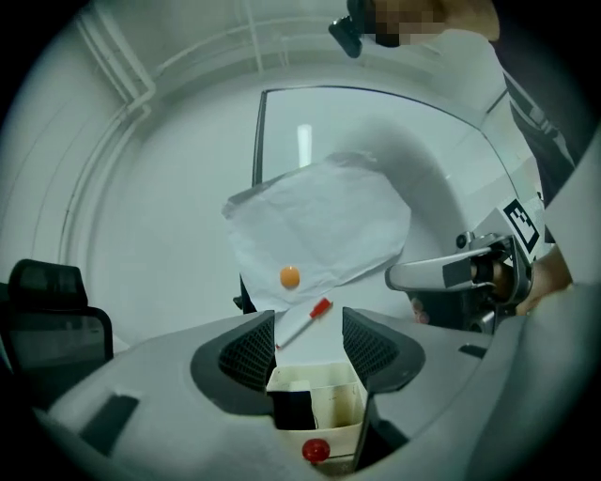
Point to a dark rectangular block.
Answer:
[293,410]

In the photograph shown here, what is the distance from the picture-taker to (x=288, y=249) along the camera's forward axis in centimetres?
22.2

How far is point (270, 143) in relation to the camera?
0.28 meters

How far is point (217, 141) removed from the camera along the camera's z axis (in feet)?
0.99

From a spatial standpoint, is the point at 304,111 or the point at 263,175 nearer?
the point at 263,175

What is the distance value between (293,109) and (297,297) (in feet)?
1.51

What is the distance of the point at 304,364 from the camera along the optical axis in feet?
0.61

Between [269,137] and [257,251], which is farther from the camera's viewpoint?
[269,137]

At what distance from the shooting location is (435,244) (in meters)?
0.22

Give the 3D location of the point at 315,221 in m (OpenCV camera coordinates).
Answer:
(0.017, -0.031, 0.227)

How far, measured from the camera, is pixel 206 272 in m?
0.25

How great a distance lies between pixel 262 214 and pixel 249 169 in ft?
0.38

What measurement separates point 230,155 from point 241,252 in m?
0.23

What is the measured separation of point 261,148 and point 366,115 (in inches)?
12.15

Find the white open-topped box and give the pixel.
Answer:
(339, 406)

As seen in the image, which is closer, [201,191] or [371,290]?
[371,290]

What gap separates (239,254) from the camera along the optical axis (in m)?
0.22

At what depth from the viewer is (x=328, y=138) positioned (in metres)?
0.28

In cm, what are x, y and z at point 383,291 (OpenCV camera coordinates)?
(12.8, 8.4, 20.6)
